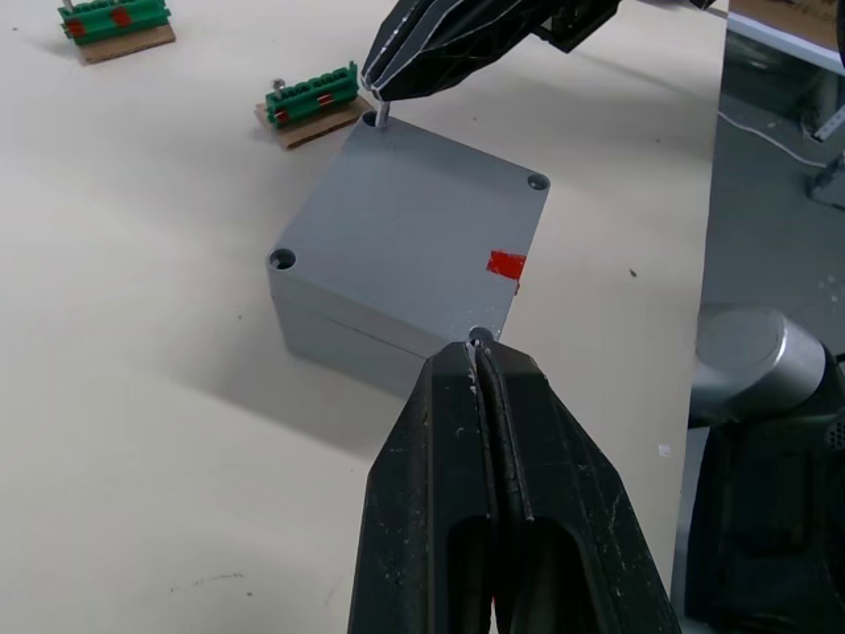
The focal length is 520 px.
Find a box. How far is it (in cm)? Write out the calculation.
Position in the image: (403, 251)
Edge pixels: (296, 218), (511, 300)
Span in pixels = sqrt((511 - 296)^2 + (300 - 218)^2) = 230 px
True span: about 7.0 cm
Distance from the camera = focal length * true span / span in pixels = 520 * 7.0 / 230 = 15.8 cm
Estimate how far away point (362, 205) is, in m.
0.165
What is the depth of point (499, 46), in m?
0.166
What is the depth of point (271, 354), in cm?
19.2
